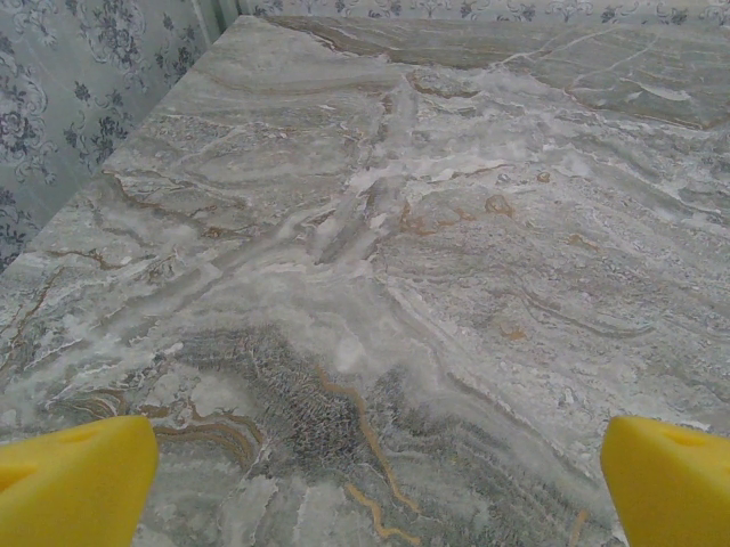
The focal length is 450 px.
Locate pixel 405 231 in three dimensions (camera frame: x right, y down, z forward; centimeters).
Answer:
(1.7, -2.1, 22.0)

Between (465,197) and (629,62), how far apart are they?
18.6 cm

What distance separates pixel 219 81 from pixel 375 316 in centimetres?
24.2

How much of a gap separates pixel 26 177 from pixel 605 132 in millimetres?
357

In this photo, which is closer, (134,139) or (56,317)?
(56,317)

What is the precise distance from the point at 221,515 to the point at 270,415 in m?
0.036

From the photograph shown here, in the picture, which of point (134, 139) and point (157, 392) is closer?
point (157, 392)

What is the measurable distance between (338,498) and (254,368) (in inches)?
2.35

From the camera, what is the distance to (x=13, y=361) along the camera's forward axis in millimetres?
187

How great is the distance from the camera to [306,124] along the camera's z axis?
0.284 meters

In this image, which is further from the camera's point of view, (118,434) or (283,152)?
(283,152)

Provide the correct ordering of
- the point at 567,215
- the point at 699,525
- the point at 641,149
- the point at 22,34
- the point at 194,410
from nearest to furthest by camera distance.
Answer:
the point at 699,525 → the point at 194,410 → the point at 567,215 → the point at 641,149 → the point at 22,34

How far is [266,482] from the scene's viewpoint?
0.151 metres

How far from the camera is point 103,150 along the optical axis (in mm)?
334

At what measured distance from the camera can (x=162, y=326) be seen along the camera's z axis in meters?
0.194

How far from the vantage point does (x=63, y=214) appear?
24.6cm

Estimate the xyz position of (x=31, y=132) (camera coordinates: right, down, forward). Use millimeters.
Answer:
(-216, -90, 281)

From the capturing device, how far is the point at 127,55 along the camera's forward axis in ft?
1.129

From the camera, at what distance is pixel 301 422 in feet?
0.535

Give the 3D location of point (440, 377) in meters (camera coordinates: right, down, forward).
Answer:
(0.027, 0.039, 0.170)

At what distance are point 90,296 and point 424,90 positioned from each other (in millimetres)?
234

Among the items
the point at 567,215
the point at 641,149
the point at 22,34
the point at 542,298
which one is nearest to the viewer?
the point at 542,298

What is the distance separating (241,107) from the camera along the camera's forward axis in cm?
30.4
